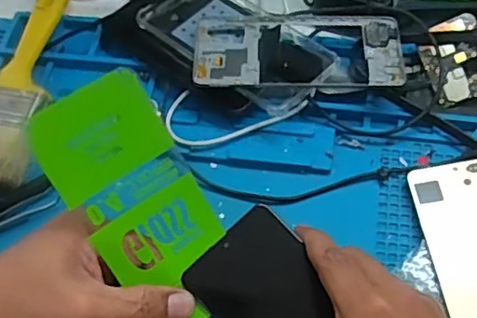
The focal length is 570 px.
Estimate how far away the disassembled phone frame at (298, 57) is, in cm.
45.6
